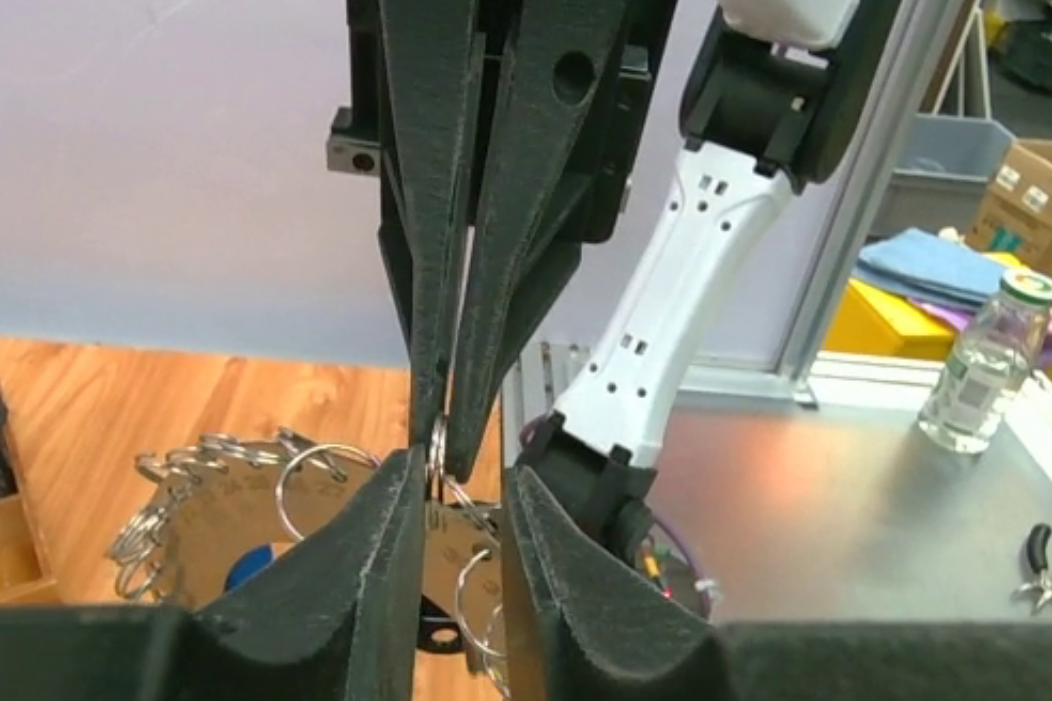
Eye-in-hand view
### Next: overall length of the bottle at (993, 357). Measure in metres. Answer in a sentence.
The object referred to as the bottle at (993, 357) is roughly 0.173 m long.

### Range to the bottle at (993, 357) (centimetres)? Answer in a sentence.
In this image, the depth of the bottle at (993, 357) is roughly 72.5 cm.

